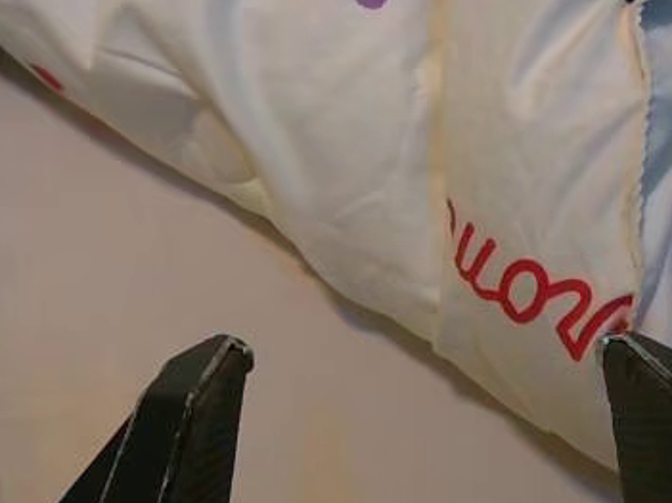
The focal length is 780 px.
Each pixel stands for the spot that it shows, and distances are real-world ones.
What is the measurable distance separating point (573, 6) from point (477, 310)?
101 mm

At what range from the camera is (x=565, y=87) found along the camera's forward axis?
0.23 m

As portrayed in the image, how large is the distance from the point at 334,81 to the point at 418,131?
0.130ft

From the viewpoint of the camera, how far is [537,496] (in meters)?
0.30

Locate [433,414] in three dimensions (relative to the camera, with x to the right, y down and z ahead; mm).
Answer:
(41, 68, 323)

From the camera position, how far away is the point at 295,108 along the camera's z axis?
30.1 centimetres

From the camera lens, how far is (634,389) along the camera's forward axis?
10.1 centimetres

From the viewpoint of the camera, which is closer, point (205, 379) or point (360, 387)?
point (205, 379)

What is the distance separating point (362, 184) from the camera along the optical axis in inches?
11.63

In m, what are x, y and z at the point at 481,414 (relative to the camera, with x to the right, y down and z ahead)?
(0.060, 0.067, 0.321)

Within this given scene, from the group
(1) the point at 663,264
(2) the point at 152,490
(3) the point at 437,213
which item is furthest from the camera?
(3) the point at 437,213

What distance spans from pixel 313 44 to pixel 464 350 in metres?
0.13

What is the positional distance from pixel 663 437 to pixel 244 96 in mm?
244

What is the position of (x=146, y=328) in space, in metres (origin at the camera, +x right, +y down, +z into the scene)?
(-0.084, 0.034, 0.354)

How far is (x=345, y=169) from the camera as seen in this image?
29.8cm

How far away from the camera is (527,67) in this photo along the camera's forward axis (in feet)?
0.79

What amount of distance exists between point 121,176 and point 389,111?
17.4cm

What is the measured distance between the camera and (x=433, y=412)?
323 millimetres

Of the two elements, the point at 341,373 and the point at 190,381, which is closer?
the point at 190,381

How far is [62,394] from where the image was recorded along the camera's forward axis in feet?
1.11

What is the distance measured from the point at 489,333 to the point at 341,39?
4.83 inches

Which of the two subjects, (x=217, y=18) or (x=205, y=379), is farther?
(x=217, y=18)

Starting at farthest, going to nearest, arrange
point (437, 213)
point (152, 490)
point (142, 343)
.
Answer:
point (142, 343)
point (437, 213)
point (152, 490)
